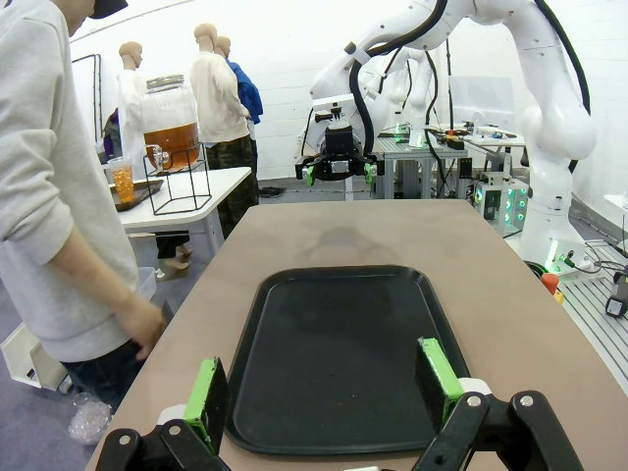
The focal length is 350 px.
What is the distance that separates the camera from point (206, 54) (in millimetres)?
2014

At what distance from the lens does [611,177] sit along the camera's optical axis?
246.5cm

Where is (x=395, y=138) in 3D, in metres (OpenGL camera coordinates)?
(0.619, 0.960, -2.794)

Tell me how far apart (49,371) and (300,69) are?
12.273 feet

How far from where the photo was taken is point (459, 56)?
137.37 inches

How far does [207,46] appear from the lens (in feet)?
7.13

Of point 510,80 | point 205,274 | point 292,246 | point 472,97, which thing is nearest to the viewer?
point 205,274

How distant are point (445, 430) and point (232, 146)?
240.8cm

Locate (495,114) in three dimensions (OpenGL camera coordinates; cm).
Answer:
(122.2, 98.6, -215.9)

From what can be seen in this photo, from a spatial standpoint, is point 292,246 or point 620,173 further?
point 620,173

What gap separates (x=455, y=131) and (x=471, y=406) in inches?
117.25

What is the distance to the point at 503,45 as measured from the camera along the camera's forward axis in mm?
3397

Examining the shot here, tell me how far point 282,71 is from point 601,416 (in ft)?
13.66

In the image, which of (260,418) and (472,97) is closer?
(260,418)

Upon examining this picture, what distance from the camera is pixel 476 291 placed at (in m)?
0.52

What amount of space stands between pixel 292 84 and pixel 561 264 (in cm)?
374.8

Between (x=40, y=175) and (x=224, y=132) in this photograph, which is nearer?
(x=40, y=175)

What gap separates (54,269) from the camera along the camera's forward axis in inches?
16.07

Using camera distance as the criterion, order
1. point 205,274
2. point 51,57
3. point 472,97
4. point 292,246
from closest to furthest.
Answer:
1. point 51,57
2. point 205,274
3. point 292,246
4. point 472,97

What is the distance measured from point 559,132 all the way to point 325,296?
23.01 inches

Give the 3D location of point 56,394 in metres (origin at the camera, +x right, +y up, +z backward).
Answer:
(-1.324, -0.702, -1.320)

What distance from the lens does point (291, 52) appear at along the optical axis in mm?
3568

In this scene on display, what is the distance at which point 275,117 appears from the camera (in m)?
3.95
